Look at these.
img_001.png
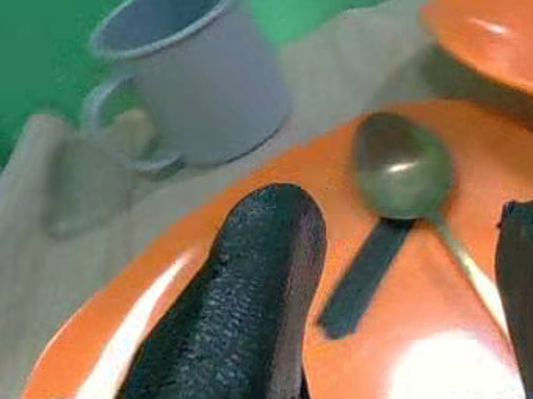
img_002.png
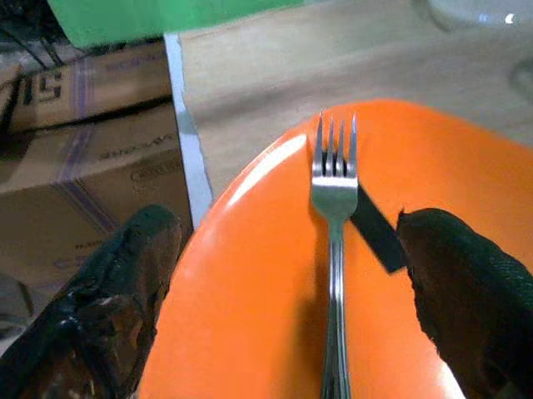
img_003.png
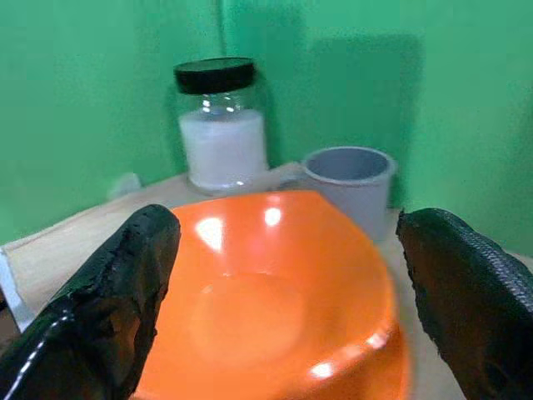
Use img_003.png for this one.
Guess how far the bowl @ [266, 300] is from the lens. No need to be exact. ~26cm
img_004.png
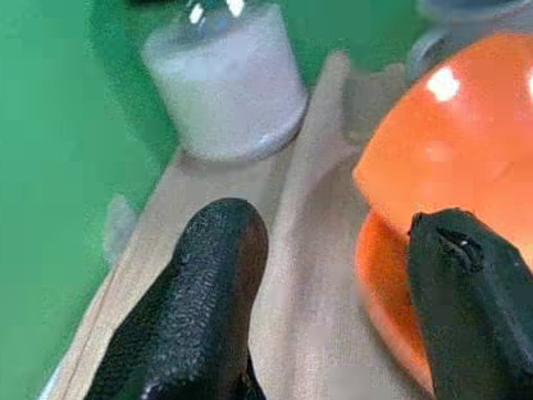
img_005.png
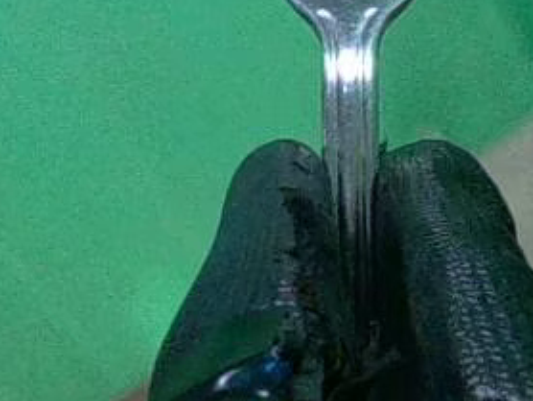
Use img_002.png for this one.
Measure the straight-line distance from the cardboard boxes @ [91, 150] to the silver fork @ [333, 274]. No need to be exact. ~48cm
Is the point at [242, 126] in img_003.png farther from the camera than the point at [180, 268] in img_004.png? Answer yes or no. Yes
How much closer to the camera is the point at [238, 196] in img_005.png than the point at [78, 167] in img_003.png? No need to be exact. 31cm
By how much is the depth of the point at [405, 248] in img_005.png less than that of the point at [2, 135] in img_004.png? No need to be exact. 22cm
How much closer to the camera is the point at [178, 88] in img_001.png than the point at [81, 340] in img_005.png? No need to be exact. 8cm
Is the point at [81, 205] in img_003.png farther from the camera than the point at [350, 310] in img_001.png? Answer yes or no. Yes
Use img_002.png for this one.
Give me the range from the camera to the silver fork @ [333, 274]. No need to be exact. ~15cm
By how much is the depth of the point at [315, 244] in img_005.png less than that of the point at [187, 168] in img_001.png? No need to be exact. 28cm
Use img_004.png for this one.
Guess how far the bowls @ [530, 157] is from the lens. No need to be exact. ~29cm
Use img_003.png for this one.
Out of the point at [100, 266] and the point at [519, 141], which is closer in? The point at [100, 266]
